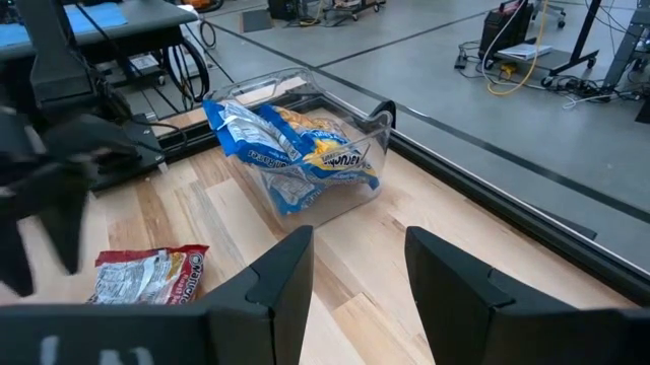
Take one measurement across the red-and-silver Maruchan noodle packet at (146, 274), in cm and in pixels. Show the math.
Real span ≈ 10.7 cm
Edge pixels: (98, 274), (200, 274)
Apparent span = 200 − 98 = 102 px
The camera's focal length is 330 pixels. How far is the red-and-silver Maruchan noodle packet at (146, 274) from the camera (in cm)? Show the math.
Distance from the camera = focal length × real span ÷ apparent span = 330 × 10.7 ÷ 102 = 34.6 cm
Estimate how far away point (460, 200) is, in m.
0.412
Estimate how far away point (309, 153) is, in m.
0.346
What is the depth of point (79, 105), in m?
0.422
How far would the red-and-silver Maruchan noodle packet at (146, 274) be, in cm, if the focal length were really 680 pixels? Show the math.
Distance from the camera = focal length × real span ÷ apparent span = 680 × 10.7 ÷ 102 = 71.3 cm
